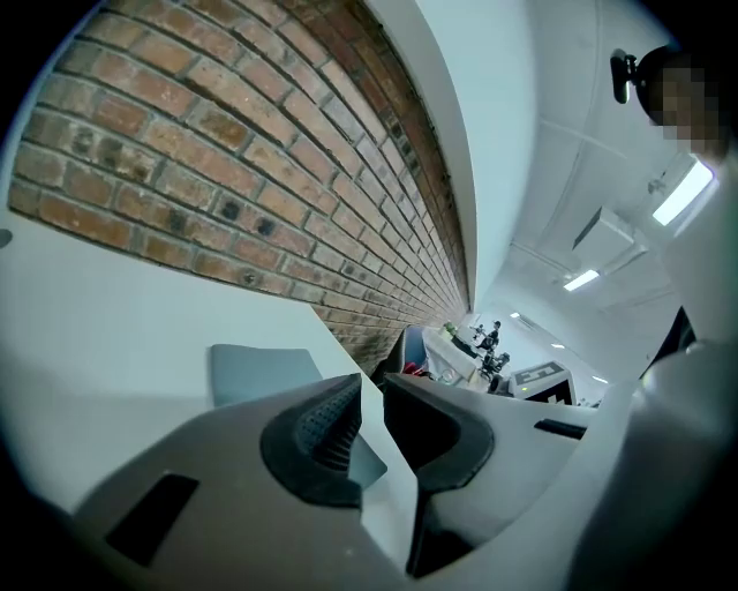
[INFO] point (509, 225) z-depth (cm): 167
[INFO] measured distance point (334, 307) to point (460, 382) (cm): 146
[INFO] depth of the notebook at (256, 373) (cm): 20
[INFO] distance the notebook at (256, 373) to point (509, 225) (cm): 248
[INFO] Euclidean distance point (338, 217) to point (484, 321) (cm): 526
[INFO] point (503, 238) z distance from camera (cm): 172
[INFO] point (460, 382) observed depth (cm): 139
